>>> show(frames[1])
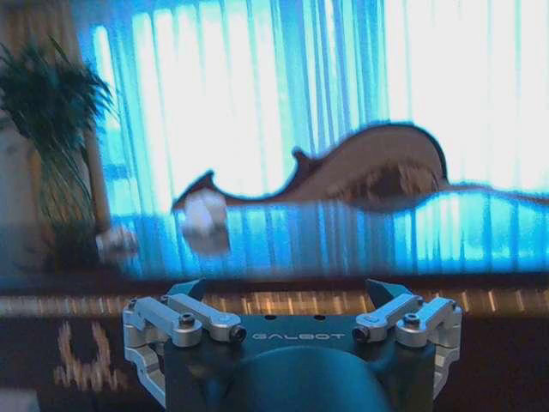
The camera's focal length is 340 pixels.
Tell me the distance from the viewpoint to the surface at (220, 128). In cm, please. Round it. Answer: 194cm
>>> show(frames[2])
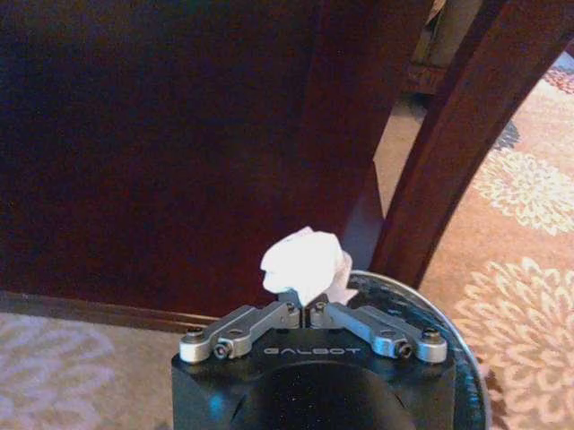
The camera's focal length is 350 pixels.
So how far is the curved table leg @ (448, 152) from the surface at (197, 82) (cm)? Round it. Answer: 51cm
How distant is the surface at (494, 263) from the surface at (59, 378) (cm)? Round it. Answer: 88cm
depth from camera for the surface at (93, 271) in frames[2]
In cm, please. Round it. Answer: 58cm
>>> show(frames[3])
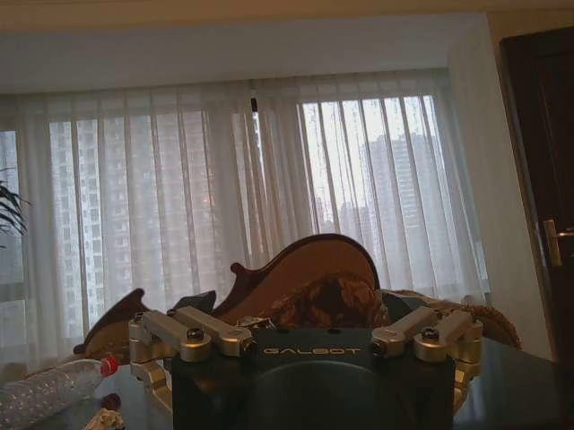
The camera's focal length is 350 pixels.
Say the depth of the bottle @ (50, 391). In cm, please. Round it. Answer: 50cm
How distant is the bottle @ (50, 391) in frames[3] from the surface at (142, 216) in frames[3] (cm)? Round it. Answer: 219cm
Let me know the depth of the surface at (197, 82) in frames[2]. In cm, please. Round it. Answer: 69cm
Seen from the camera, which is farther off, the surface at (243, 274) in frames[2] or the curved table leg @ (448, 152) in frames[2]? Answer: the surface at (243, 274) in frames[2]
